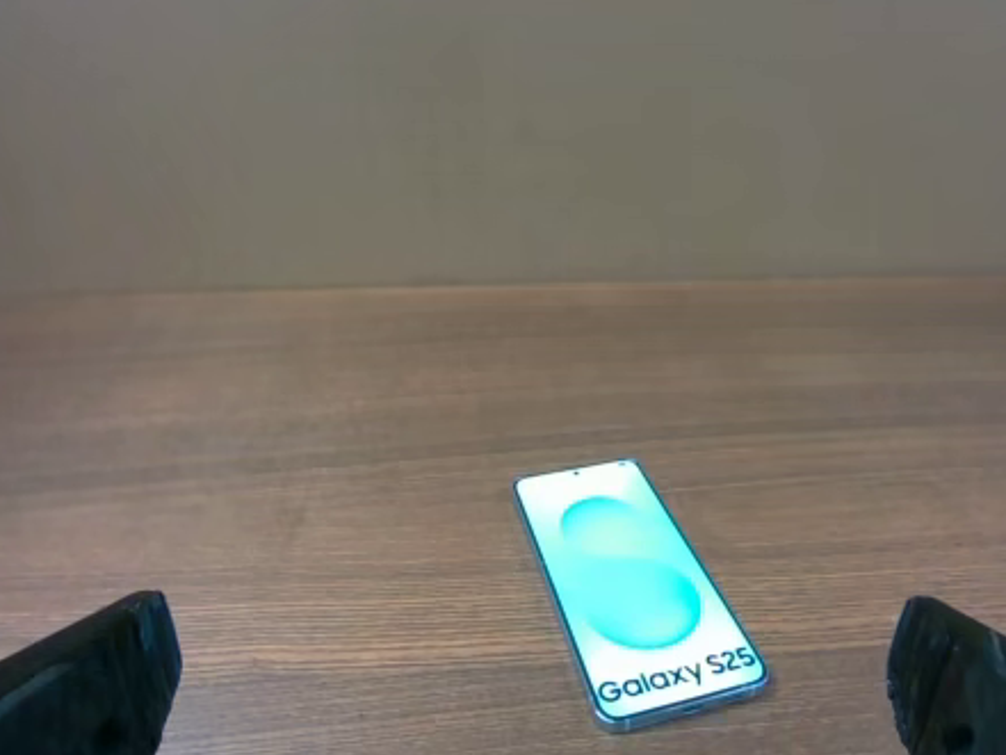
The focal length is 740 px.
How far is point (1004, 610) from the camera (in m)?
0.319
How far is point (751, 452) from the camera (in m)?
0.417
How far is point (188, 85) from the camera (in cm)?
52.8
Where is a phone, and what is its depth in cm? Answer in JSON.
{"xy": [669, 660], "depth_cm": 28.5}
